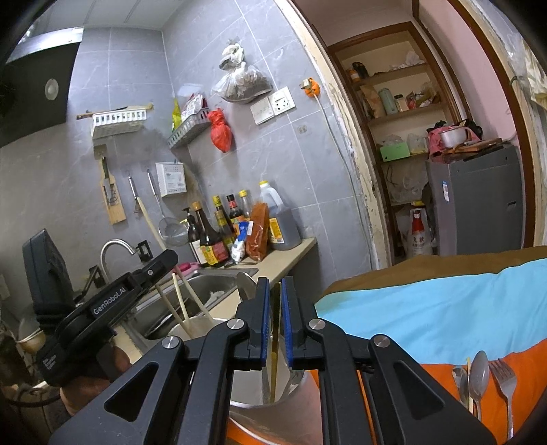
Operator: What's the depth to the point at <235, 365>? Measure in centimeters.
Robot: About 6.7 cm
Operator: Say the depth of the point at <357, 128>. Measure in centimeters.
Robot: About 57.4 cm
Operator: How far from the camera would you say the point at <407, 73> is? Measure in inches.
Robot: About 45.9 in
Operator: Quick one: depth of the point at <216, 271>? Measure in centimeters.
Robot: About 76.5 cm
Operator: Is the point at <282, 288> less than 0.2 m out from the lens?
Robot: Yes
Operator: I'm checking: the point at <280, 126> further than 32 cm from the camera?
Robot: Yes
